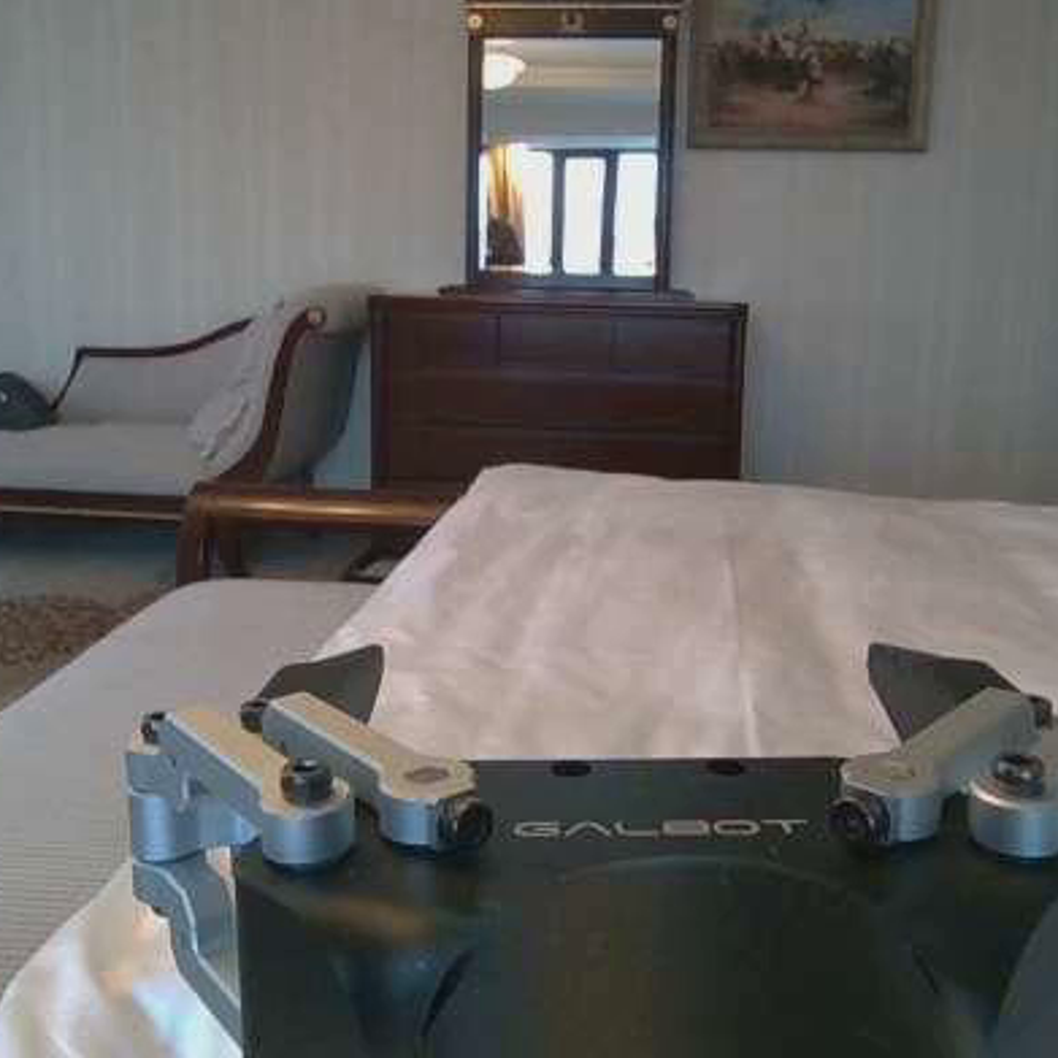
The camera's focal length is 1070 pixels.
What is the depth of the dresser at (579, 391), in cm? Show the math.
Real size ≈ 113.1 cm
Endpoints: (374, 391), (742, 391)
Apparent size = 742 − 374 = 368 px
Distance from the camera = focal length × real size / apparent size = 1070 × 113.1 / 368 = 328.9 cm
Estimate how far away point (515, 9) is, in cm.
351.2
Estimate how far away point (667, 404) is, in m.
3.268
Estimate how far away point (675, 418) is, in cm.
327.2
